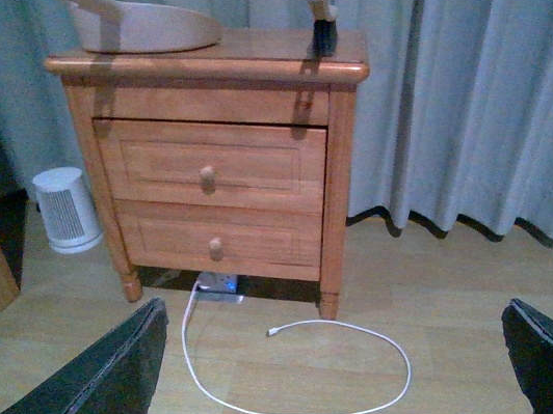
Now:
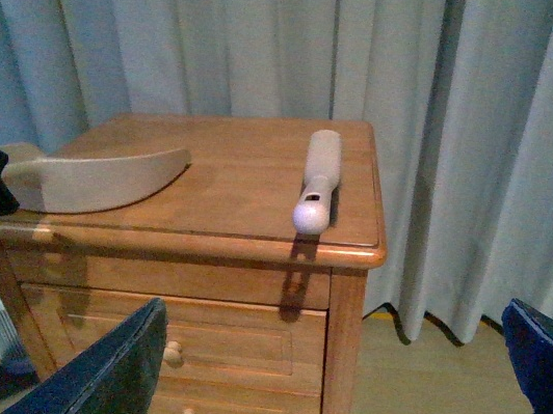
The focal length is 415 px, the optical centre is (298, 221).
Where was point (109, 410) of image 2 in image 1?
on the gripper
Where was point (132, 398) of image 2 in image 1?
on the gripper
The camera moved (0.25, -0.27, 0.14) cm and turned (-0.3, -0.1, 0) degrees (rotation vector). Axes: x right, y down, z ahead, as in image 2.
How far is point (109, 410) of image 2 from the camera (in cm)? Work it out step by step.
Match in image 1: it moves with the camera, so can't triangulate
Depth by eye ≈ 7.6 cm
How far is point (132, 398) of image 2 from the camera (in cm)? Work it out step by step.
Match in image 1: it moves with the camera, so can't triangulate
Depth by eye ≈ 8.4 cm
